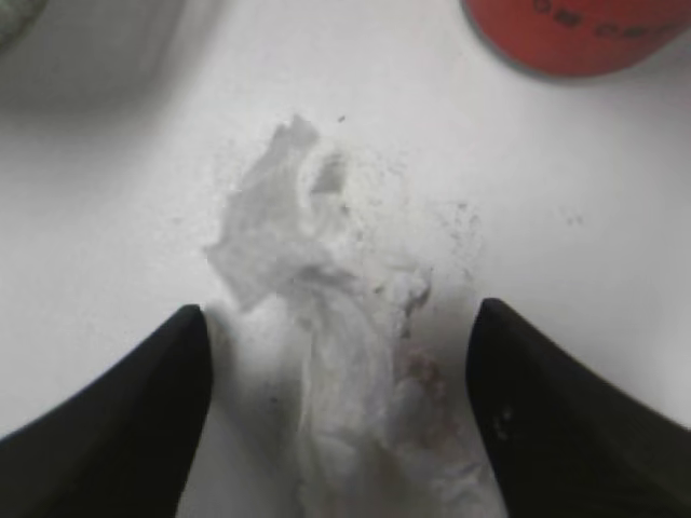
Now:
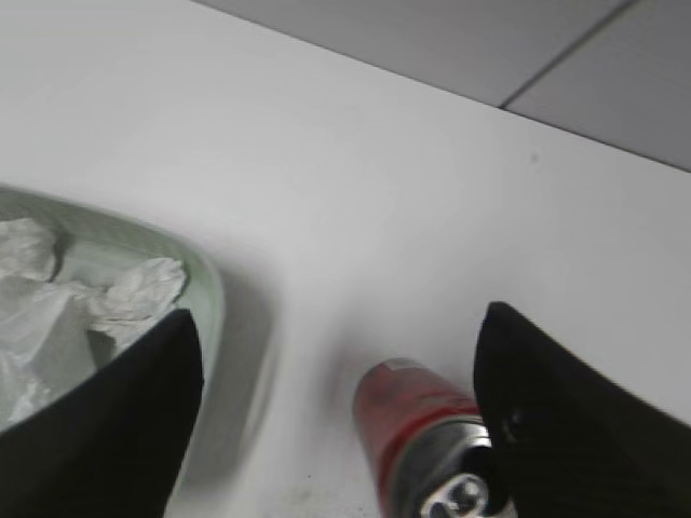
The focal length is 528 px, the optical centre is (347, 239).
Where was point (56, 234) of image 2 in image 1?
out of view
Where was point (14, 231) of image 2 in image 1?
out of view
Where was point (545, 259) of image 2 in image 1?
out of view
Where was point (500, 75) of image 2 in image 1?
out of view
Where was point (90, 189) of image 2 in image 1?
out of view
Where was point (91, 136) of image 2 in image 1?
out of view
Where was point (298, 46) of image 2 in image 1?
out of view
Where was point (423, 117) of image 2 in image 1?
out of view
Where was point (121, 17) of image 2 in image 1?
out of view
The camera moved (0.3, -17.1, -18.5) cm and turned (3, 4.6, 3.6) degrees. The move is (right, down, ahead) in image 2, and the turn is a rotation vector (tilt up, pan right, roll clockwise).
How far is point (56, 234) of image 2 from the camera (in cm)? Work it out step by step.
Same point in image 1: out of view, so can't triangulate
Estimated depth ≈ 30.7 cm
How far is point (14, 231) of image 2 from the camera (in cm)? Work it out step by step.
Same point in image 1: out of view, so can't triangulate
Estimated depth ≈ 29.8 cm
